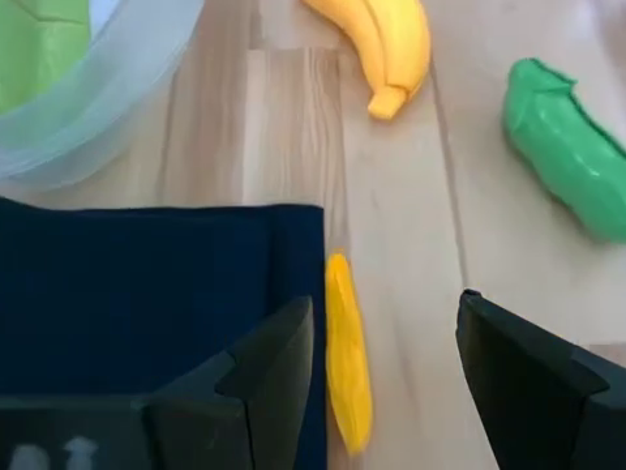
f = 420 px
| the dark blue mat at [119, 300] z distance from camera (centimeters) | 15.4 |
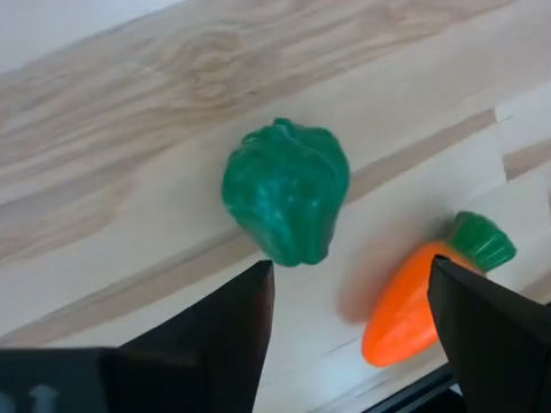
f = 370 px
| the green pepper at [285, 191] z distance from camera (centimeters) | 12.8 |
